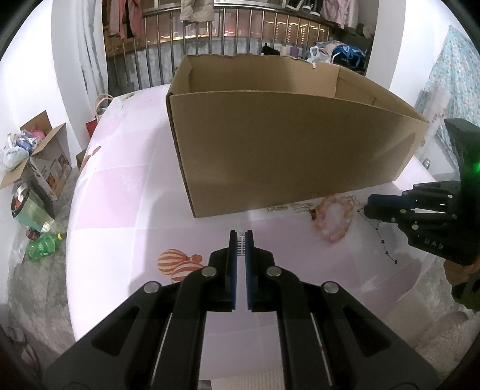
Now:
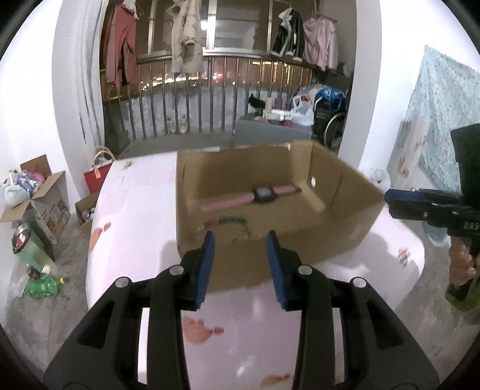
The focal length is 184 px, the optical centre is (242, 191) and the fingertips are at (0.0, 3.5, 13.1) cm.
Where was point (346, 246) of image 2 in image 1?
[379, 179]
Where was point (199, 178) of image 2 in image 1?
[210, 82]
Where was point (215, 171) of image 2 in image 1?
[228, 78]
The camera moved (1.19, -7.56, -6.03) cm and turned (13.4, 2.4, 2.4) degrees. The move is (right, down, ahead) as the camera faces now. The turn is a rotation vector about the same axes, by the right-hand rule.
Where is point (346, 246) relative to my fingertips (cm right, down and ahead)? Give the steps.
In image 1: (379, 179)
Lens distortion: too large to triangulate
Depth by eye ≈ 25.4 cm
Right of the camera ≈ 16.8 cm
Down from the camera ≈ 8.9 cm
Offset = (right, down, depth) - fingertips = (16.8, 8.9, 25.4) - (0.0, 3.5, 13.1) = (16.8, 5.4, 12.3) cm
Between the fingers? no
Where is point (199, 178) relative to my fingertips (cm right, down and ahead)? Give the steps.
In image 1: (210, 82)
Lens distortion: too large to triangulate
Depth by eye ≈ 34.7 cm
Right of the camera ≈ -8.3 cm
Down from the camera ≈ -2.4 cm
Offset = (right, down, depth) - fingertips = (-8.3, -2.4, 34.7) - (0.0, 3.5, 13.1) = (-8.3, -5.9, 21.6) cm
Between the fingers? no
